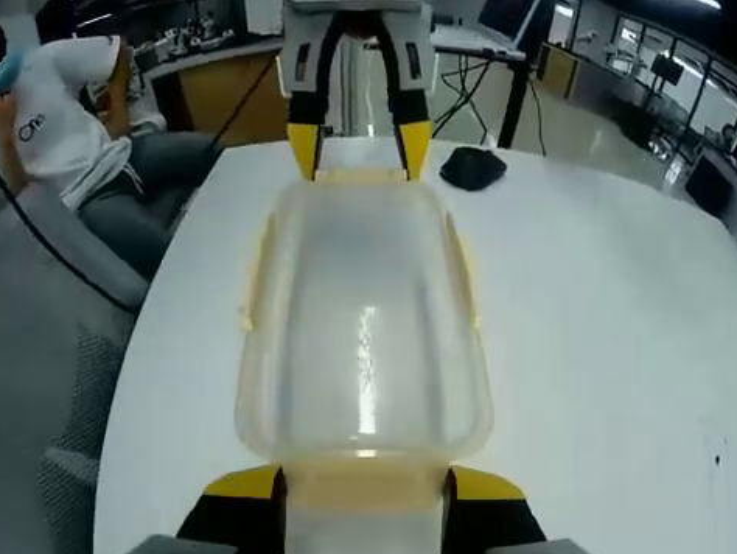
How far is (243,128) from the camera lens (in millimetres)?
1654

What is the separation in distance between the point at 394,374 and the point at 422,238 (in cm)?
10.0

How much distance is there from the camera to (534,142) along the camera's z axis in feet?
7.350

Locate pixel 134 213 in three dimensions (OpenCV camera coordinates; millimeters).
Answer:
(-613, -183, 697)

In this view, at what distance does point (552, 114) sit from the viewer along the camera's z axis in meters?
2.844

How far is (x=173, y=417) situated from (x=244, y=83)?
1.753 metres

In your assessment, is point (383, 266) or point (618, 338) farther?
point (618, 338)

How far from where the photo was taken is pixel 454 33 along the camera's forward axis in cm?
49.9

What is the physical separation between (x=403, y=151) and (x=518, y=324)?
17.0 cm

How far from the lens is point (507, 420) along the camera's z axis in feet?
0.673

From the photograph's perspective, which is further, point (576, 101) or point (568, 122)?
point (576, 101)

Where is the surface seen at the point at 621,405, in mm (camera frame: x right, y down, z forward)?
(223, 105, 207)

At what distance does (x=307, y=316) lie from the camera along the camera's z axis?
0.660 feet

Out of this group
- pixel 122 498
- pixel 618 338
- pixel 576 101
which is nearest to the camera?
pixel 122 498

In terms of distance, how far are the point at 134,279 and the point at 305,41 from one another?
0.269 meters

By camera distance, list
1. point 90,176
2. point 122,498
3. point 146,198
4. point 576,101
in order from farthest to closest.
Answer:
point 576,101, point 146,198, point 90,176, point 122,498

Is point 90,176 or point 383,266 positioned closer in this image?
point 383,266

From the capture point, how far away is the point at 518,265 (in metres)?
0.304

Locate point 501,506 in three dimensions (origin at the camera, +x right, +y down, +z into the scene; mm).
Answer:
(38, 63, 70)

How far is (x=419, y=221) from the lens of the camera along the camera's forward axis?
23.9 cm

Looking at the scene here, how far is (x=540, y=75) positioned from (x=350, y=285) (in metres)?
5.277

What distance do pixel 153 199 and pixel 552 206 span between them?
1.012 m

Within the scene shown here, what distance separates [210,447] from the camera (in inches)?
7.29
